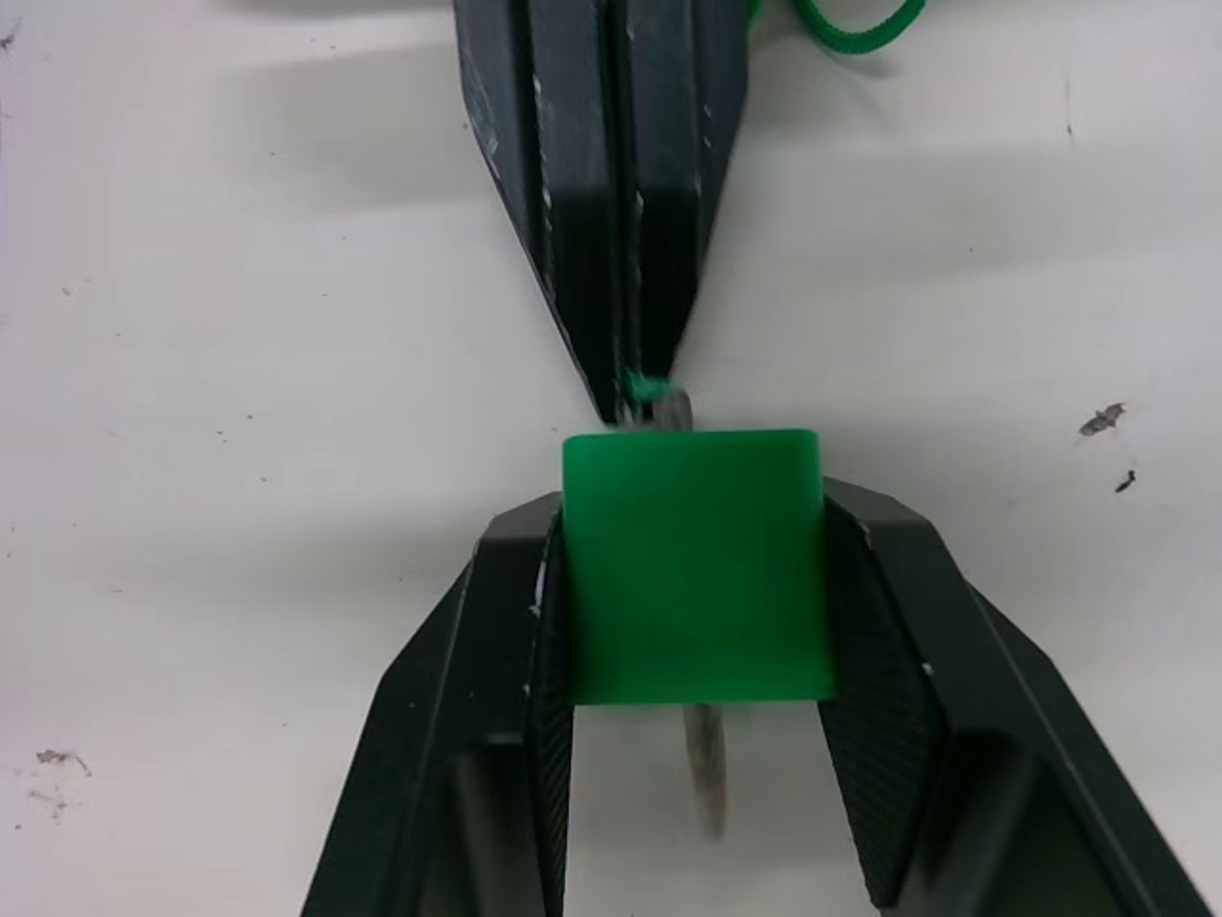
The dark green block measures 1.0 inches across.
